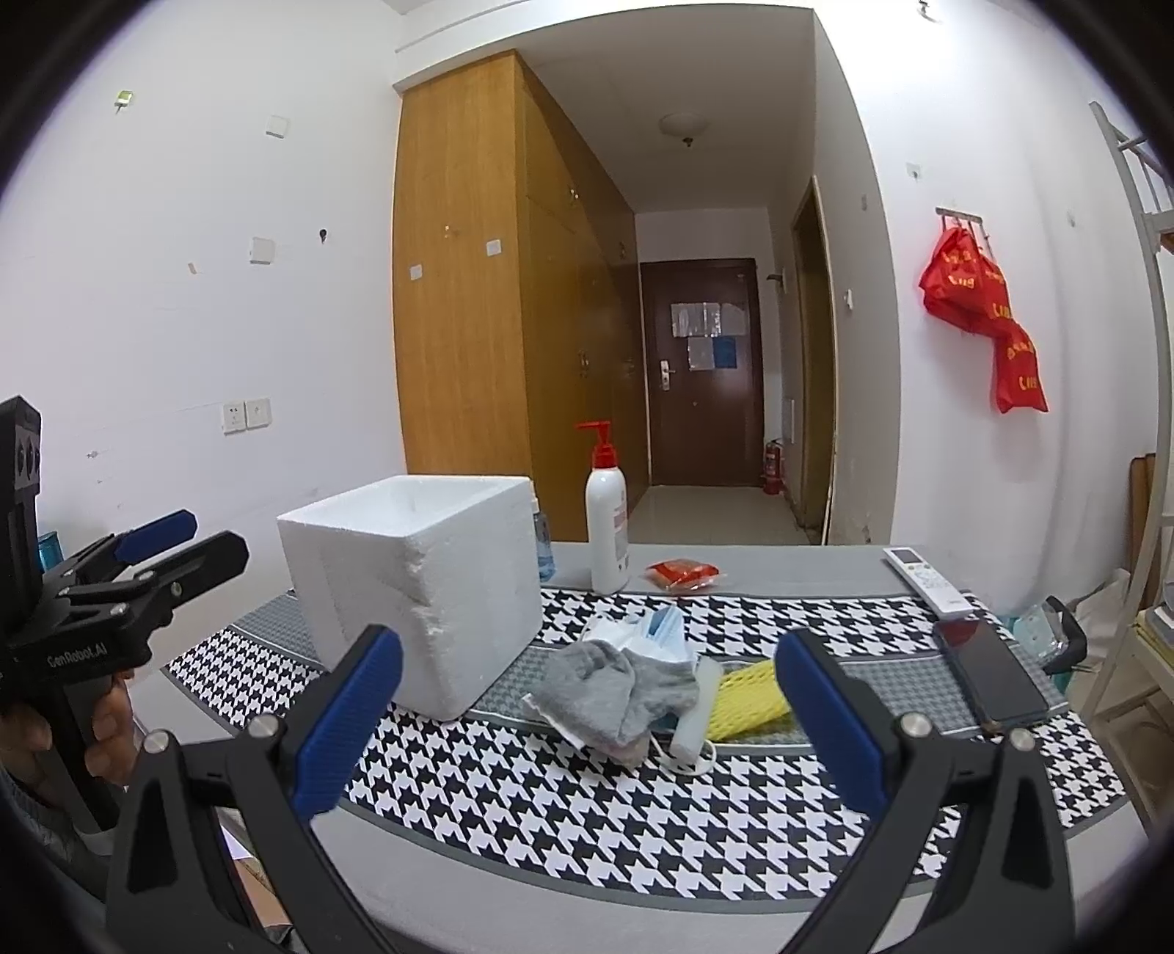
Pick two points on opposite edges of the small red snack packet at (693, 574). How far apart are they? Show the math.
Physical size ~ 8.8 cm
Edge pixels: (649, 578), (720, 572)
Size in the image = sqrt((720 - 649)**2 + (578 - 572)**2) = 71 px
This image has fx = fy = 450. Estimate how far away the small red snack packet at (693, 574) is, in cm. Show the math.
Depth = focal length * physical size / size in the image = 450 * 8.8 / 71 = 55.8 cm
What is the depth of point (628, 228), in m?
3.29
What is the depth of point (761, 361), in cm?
359.6
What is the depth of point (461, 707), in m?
0.32
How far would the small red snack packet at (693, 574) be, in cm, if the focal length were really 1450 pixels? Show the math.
Depth = focal length * physical size / size in the image = 1450 * 8.8 / 71 = 179.7 cm
